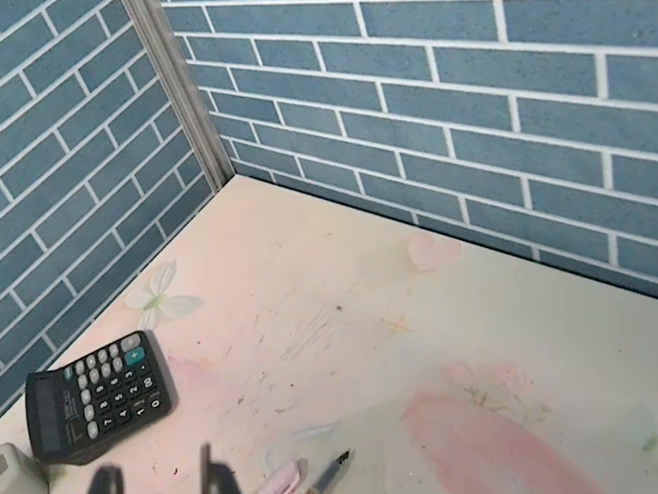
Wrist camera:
If I'm looking through this camera, how far away is the surface at x=646, y=336, in meters? Return JSON. -> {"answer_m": 0.560}
If I drew a straight line from the surface at x=229, y=322 to the surface at x=646, y=336, how long would it be, in meters? Return JSON. -> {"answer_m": 0.361}
Could you estimate how far the surface at x=43, y=411 is from the camera, in meters? Return JSON. -> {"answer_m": 0.591}
